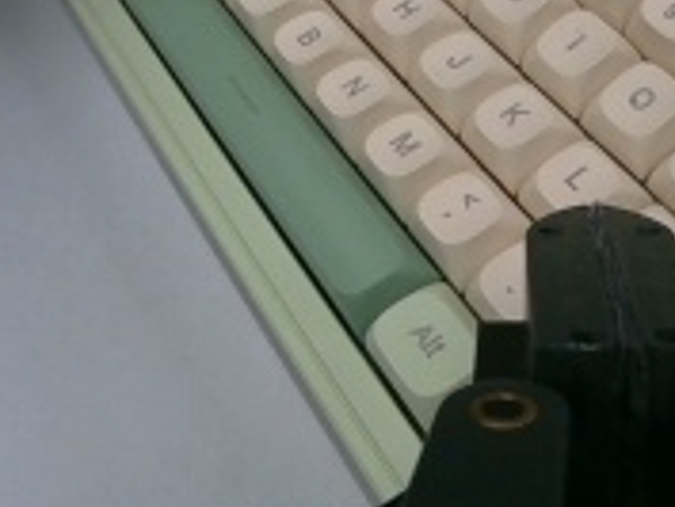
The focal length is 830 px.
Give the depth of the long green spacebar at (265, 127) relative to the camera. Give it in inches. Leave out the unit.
6.7
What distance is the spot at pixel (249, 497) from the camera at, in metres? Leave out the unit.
0.161
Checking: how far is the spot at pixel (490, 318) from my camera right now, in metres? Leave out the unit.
0.136
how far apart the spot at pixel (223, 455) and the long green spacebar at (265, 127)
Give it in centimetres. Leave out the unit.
6.4
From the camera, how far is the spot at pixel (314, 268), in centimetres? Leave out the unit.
15.1
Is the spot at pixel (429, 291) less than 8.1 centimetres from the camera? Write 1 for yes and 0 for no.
0
